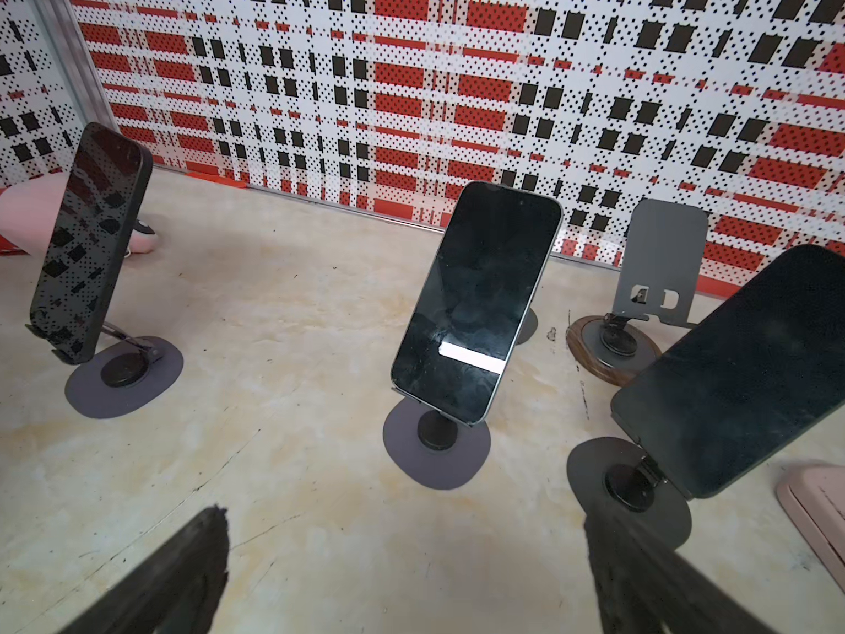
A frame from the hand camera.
Comparing the black phone near 502,230 with the pink case near 832,508, the object closer to the gripper's fingertips is the black phone.
The black phone near 502,230 is the target; the vertical direction the grey stand near 443,458 needs to travel in the image is up.
From the grey stand near 443,458, the jaws are off to the left as seen in the photo.
